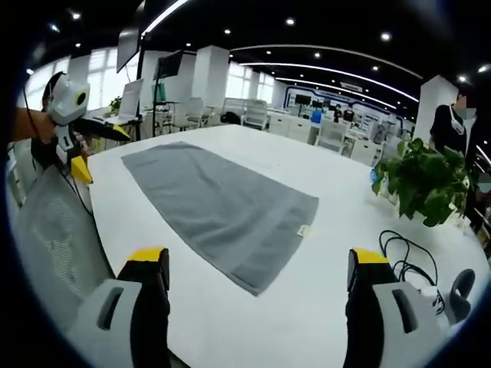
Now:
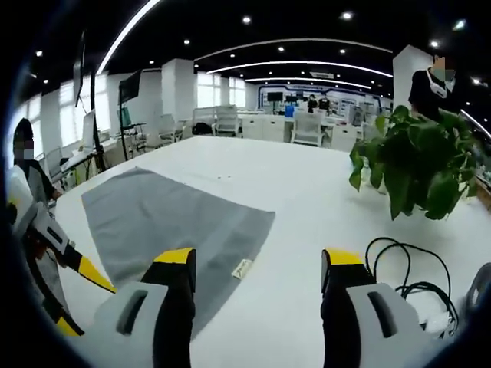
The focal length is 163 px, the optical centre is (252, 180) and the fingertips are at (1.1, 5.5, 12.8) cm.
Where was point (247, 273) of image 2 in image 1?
[306, 234]
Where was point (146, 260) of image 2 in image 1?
[220, 220]
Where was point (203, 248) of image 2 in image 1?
[270, 215]
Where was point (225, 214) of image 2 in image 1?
[282, 193]
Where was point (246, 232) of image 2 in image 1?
[301, 208]
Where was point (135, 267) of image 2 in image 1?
[207, 225]
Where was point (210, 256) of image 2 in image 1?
[277, 221]
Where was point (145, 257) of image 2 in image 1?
[217, 217]
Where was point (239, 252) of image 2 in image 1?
[299, 220]
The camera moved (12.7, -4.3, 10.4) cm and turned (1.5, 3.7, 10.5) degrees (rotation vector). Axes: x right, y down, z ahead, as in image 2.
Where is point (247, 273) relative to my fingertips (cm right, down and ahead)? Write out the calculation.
Same point in image 1: (306, 234)
Lens distortion: too large to triangulate
Depth by eye ≈ 23.0 cm
Right of the camera ≈ -0.8 cm
Down from the camera ≈ 14.9 cm
From the fingertips = (right, down, depth) - fingertips = (-0.8, 14.9, 23.0) - (1.1, 5.5, 12.8) = (-1.9, 9.4, 10.2) cm
Between the fingers? no
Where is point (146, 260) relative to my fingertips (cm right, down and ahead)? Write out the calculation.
Same point in image 1: (220, 220)
Lens distortion: too large to triangulate
Depth by eye ≈ 22.9 cm
Right of the camera ≈ -19.8 cm
Down from the camera ≈ 15.0 cm
From the fingertips = (right, down, depth) - fingertips = (-19.8, 15.0, 22.9) - (1.1, 5.5, 12.8) = (-20.9, 9.5, 10.1) cm
Between the fingers? no
